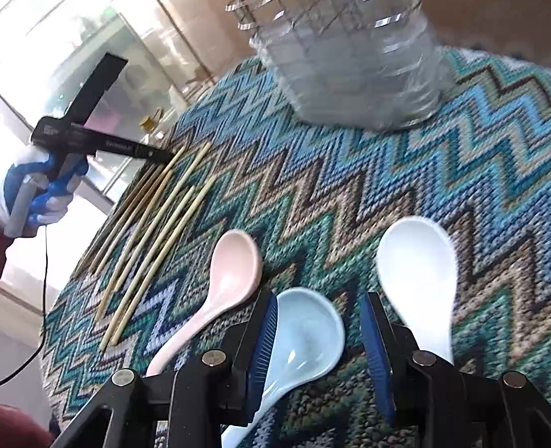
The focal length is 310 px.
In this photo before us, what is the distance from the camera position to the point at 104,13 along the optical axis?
57.59 inches

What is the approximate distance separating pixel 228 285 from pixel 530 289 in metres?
0.185

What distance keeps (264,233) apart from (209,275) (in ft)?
0.180

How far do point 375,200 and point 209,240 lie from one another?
139 millimetres

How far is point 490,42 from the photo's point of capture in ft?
0.679

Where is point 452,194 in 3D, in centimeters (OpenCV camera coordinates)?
(11.0, -1.8, 16.8)

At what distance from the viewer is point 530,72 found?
17.5 cm

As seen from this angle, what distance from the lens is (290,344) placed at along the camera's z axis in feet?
0.540

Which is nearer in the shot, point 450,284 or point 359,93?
point 450,284

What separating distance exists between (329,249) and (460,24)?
26.0 cm

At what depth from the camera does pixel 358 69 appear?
0.606 feet

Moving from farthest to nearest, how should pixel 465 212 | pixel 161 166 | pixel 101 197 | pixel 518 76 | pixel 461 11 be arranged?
pixel 101 197
pixel 161 166
pixel 461 11
pixel 518 76
pixel 465 212

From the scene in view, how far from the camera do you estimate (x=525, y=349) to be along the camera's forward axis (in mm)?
104

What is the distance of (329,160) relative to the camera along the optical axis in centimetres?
23.5

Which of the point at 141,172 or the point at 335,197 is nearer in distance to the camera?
the point at 335,197

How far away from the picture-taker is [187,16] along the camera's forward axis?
19.57 inches

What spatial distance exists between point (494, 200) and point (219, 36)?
21.63 inches

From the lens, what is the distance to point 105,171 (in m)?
1.073

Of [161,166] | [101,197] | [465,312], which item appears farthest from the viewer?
[101,197]

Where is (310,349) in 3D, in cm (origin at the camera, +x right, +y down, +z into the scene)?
(1.8, 6.9, 15.6)

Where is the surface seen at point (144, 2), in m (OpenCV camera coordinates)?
(-0.327, -0.504, 0.528)

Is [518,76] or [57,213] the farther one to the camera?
[57,213]

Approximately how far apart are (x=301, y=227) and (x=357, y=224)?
1.63 inches
